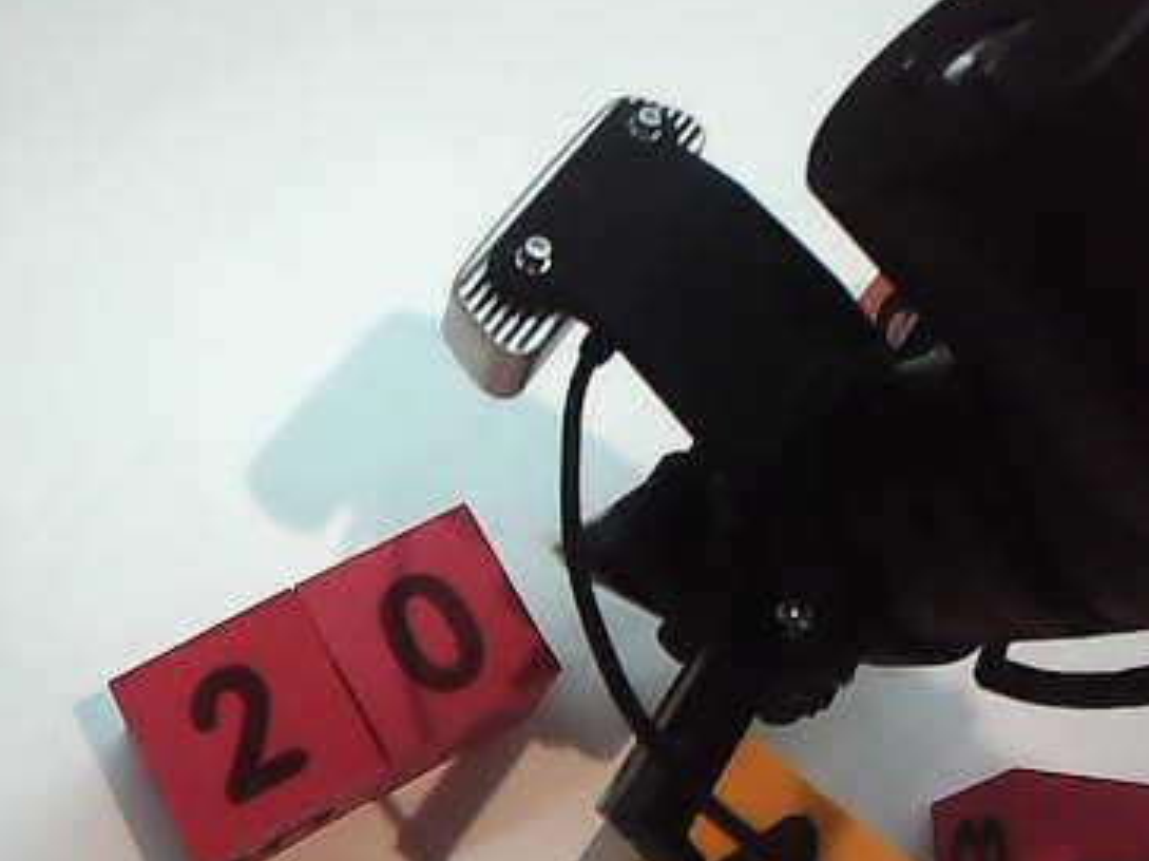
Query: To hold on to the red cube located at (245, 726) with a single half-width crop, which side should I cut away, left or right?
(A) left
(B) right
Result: B
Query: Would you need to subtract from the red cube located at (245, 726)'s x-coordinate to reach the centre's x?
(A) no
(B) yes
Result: A
